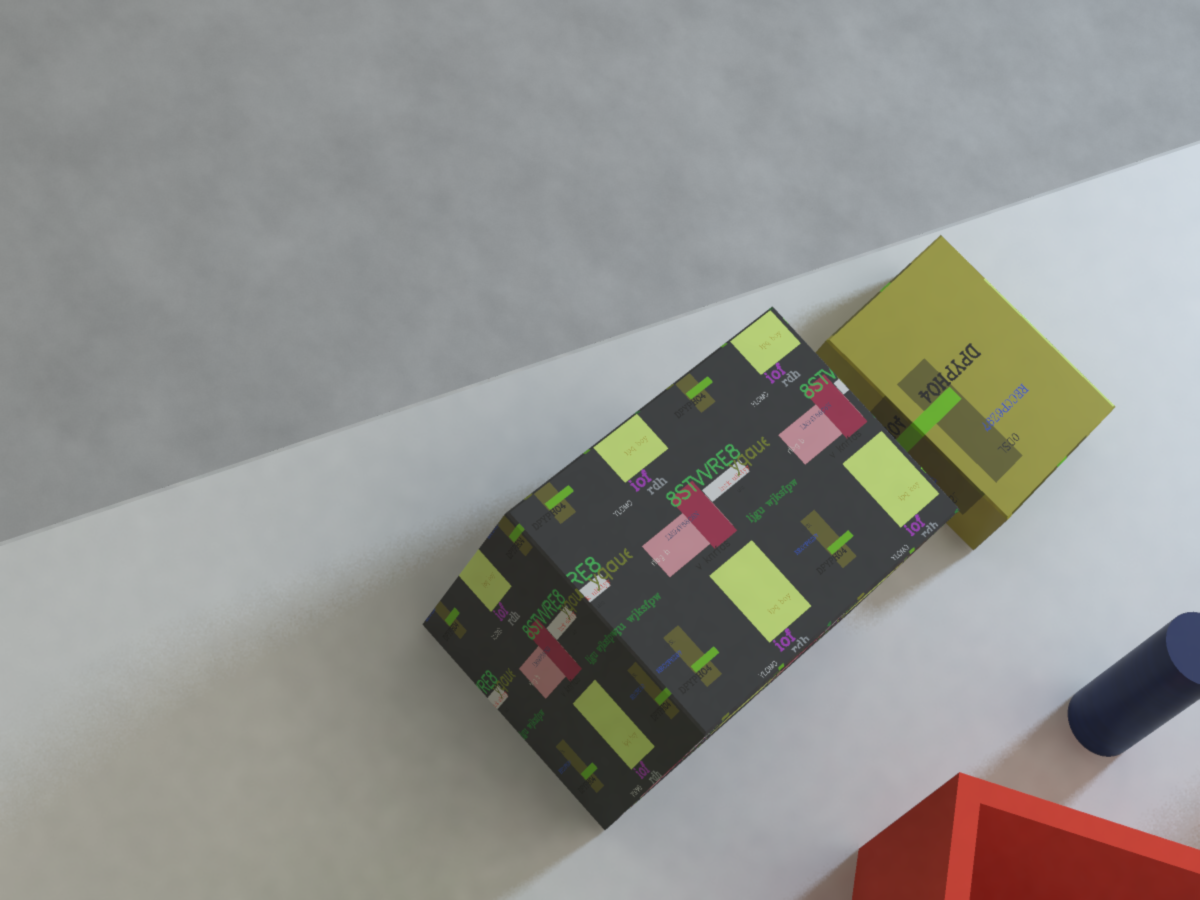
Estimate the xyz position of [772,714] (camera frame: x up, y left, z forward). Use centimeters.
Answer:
(-8.9, -5.8, 94.3)

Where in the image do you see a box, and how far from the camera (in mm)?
(965, 387), 998 mm

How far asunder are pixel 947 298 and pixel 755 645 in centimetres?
21.5

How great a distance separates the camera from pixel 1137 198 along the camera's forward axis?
1.104m

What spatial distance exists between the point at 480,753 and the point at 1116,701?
0.728 feet

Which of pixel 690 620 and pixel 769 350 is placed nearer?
pixel 690 620

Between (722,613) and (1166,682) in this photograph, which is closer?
(722,613)

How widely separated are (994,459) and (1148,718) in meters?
0.106

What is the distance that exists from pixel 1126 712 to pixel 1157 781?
0.044 m

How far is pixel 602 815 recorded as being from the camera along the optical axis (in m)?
0.897

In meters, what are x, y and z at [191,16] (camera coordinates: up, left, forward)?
(0.296, 0.279, 1.913)

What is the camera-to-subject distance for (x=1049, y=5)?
219.8 cm

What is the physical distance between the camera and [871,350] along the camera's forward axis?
3.250ft

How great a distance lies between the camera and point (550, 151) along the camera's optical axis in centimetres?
196.7

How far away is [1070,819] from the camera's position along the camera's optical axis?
87.6 centimetres

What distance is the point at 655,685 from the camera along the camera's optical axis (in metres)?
0.833

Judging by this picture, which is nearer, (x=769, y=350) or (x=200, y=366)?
(x=769, y=350)

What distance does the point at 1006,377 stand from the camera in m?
1.006
